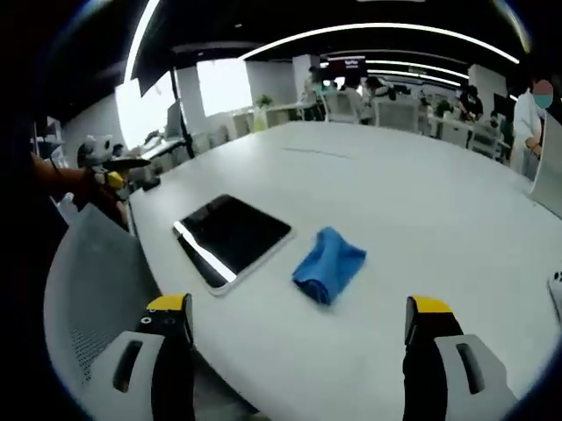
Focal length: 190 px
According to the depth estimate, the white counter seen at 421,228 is 10 inches from the camera.
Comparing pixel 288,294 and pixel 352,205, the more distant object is pixel 352,205.
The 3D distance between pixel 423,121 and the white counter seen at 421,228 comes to 91 inches.
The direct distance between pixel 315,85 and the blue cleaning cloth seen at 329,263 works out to 196 inches.
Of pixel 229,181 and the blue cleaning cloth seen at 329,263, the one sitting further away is pixel 229,181.
